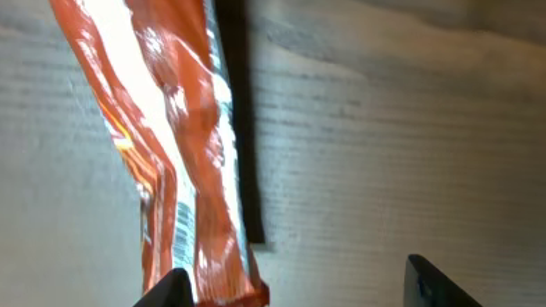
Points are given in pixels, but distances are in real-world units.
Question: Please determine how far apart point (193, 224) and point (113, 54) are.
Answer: Roughly 6 cm in a straight line.

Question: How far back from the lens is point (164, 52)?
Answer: Approximately 12 cm.

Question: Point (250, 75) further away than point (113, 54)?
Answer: yes

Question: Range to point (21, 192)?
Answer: Roughly 17 cm.

